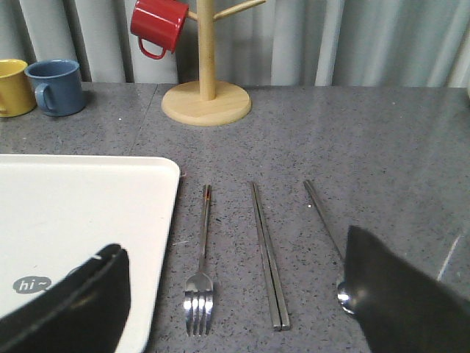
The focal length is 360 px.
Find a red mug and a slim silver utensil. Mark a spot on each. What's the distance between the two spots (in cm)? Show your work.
Red mug: at (157, 21), depth ≈ 51.3 cm
Slim silver utensil: at (198, 303), depth ≈ 30.3 cm
Gap across the image ≈ 32.8 cm
Depth gap = 51.3 − 30.3 = 21.0 cm
Total distance = √(gap across the image² + depth gap²) = √(32.8² + 21.0²) = 38.9 cm
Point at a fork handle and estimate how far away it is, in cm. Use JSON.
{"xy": [206, 193], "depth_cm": 42.2}
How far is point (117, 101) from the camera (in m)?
0.613
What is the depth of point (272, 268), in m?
0.336
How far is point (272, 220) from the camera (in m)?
0.390
